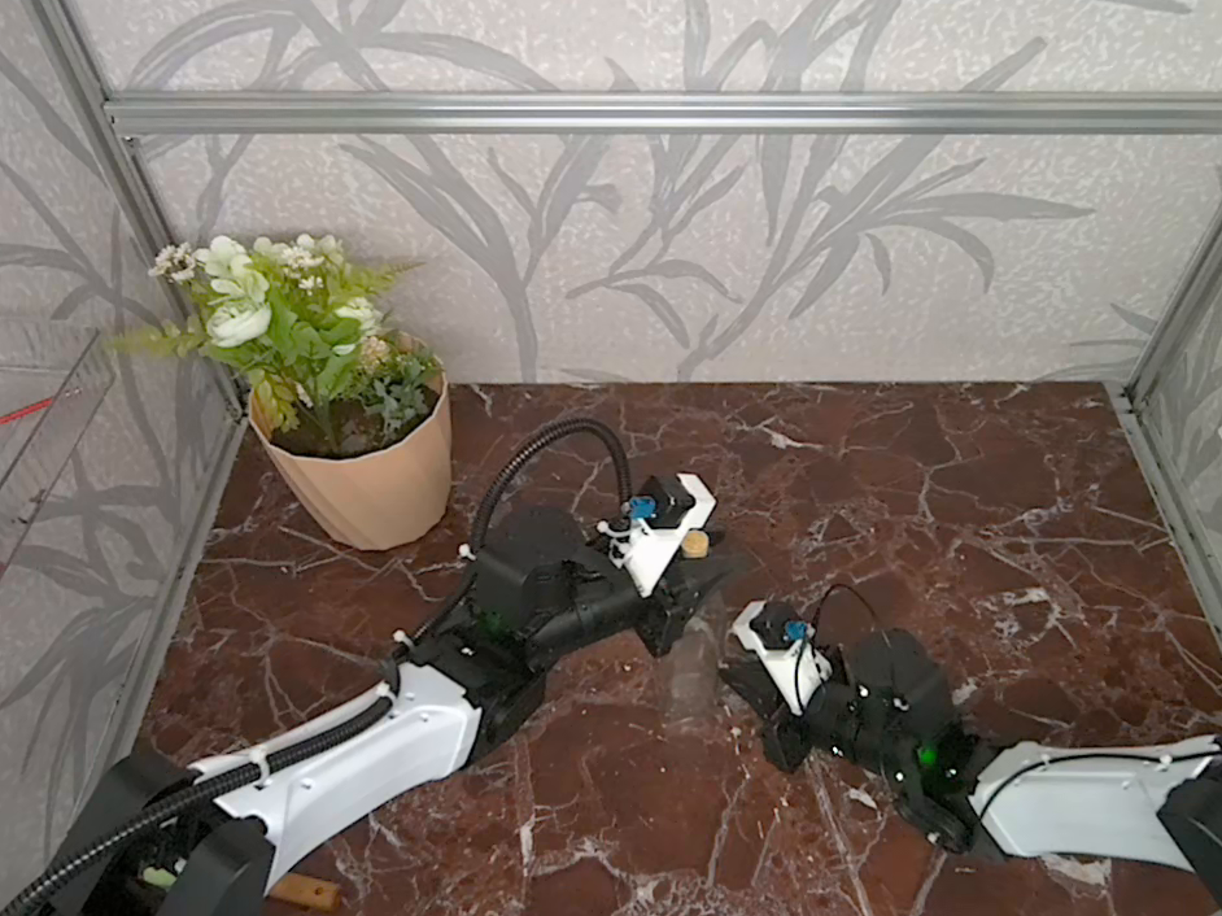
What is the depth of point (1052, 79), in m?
0.964
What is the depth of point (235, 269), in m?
0.870
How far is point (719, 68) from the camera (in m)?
0.954
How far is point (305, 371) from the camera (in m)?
0.943
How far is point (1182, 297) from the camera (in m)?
1.141
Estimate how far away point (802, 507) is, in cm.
112.2
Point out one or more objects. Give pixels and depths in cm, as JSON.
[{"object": "potted plant in beige pot", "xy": [353, 419], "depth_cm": 103.7}]
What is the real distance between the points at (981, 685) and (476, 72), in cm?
79.8
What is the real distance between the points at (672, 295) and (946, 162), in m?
0.343
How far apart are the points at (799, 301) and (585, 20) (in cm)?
42.3
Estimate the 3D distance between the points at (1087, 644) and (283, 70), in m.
1.006
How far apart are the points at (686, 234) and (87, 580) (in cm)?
73.9
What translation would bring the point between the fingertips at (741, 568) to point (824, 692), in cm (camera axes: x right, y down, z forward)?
6.8, 10.1, 0.3
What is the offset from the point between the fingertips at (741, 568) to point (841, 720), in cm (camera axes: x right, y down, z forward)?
7.8, 11.9, -1.9
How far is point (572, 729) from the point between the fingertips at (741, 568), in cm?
28.2
